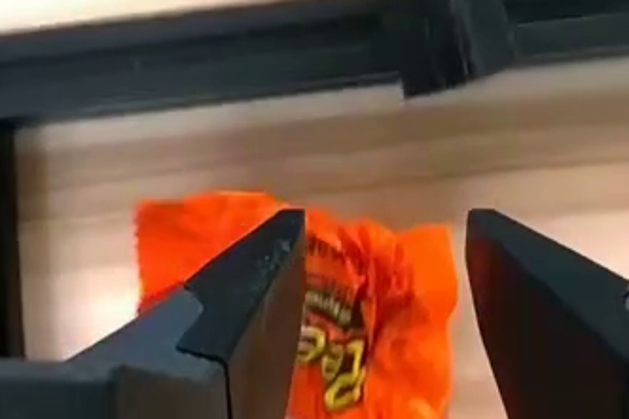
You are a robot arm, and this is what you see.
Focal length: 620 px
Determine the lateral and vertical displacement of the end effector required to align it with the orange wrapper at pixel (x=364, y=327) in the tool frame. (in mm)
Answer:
left by 5 mm, down by 34 mm
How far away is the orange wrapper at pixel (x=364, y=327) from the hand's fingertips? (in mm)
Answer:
39 mm
